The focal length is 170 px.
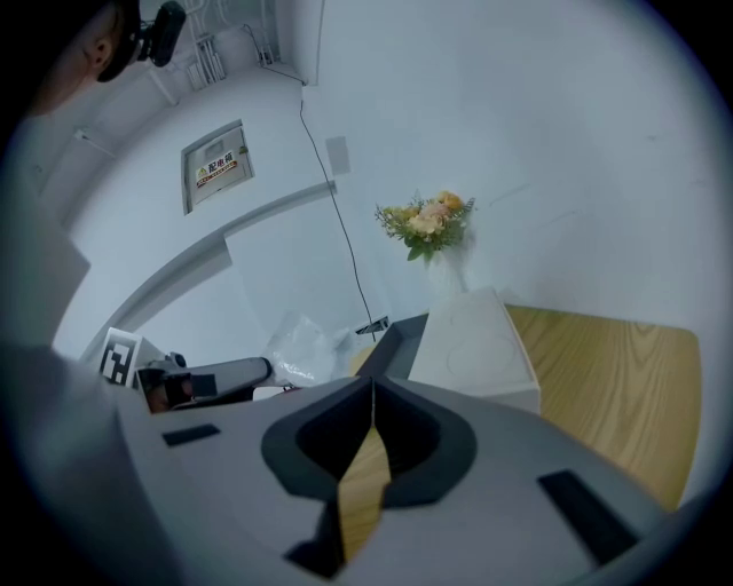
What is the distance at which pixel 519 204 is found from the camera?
0.220 metres

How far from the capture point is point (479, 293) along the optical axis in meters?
0.304

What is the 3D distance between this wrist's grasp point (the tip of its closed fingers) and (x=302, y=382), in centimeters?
8.2

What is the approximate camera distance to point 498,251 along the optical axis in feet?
0.986

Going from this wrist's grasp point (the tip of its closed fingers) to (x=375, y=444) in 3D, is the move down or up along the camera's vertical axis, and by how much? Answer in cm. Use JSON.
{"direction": "down", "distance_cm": 15.7}

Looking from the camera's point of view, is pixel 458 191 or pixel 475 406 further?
pixel 458 191

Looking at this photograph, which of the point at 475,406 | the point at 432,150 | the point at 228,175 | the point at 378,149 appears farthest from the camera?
the point at 228,175

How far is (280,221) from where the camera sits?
800 millimetres

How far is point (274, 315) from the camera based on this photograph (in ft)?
2.690

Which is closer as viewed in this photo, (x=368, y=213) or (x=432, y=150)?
(x=432, y=150)

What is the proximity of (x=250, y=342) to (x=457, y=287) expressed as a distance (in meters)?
1.068

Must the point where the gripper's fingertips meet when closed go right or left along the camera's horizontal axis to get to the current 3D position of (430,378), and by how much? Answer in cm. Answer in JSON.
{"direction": "right", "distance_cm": 7.5}

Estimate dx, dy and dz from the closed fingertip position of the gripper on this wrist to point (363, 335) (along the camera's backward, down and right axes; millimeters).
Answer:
(-747, 169, -22)

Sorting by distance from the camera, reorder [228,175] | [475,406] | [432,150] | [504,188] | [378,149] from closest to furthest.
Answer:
[475,406]
[504,188]
[432,150]
[378,149]
[228,175]

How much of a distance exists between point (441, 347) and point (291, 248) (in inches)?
32.87

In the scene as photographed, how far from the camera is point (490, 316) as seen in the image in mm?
220

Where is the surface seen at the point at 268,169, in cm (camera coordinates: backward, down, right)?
(-72.5, -64.6, -53.3)

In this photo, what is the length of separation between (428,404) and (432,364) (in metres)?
0.146

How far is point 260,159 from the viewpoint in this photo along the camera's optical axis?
710mm

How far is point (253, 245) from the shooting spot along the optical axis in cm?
77.5

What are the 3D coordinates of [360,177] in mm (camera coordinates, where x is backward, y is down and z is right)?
(-732, -541, -44)

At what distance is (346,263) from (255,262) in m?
0.471

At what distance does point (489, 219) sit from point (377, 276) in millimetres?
679

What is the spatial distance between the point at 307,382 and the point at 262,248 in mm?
856

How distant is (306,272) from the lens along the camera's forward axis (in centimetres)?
85.0

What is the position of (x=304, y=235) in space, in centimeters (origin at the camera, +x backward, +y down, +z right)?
(-83.5, -29.3, -33.6)
